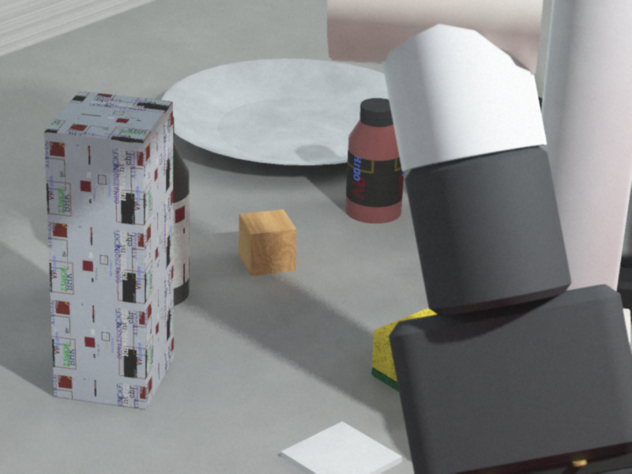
[INFO] the plate at (275, 109) depth from viewpoint: 1.71 m
[INFO] farther object (the tile at (340, 453) | the cube at (267, 242)): The cube
[INFO] depth reading for the box at (110, 247): 1.19 m
[INFO] distance camera to the spot at pixel (314, 415): 1.24 m
